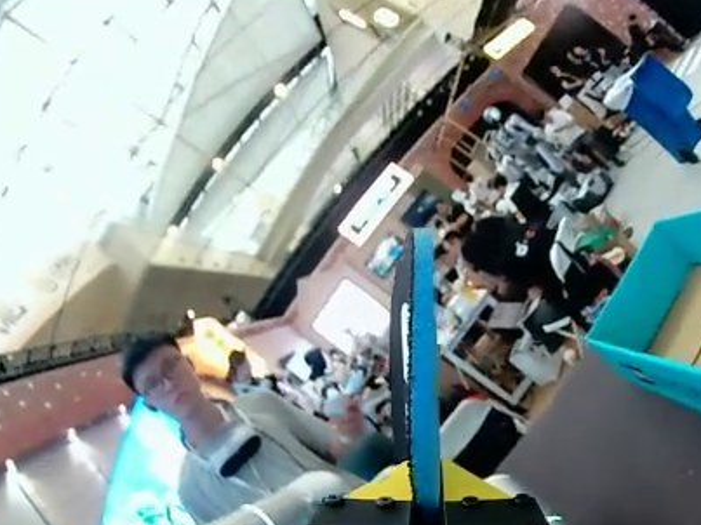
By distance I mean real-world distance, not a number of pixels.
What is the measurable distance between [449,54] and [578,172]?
163.11 inches

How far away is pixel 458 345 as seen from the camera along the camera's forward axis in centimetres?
253.8

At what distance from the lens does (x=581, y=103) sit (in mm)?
4228

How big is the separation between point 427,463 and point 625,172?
14.835ft

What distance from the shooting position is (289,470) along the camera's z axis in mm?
828

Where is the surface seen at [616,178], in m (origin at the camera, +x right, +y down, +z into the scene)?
(3.009, -1.151, 3.412)

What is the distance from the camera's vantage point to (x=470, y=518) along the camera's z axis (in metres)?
0.065

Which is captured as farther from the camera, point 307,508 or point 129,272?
point 129,272

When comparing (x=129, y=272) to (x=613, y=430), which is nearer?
(x=613, y=430)

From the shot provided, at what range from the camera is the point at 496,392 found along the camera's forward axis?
2408 millimetres

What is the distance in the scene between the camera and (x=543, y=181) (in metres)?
4.221

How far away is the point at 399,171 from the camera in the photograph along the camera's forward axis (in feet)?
24.010

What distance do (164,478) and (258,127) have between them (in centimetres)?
545.6

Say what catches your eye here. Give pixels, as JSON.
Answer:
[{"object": "insole", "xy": [418, 334]}]

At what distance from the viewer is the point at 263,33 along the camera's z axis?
4529mm

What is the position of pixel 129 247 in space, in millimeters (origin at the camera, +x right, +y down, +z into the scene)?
(-3272, -360, 4698)

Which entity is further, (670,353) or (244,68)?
(244,68)

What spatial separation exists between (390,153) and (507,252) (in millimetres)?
6036
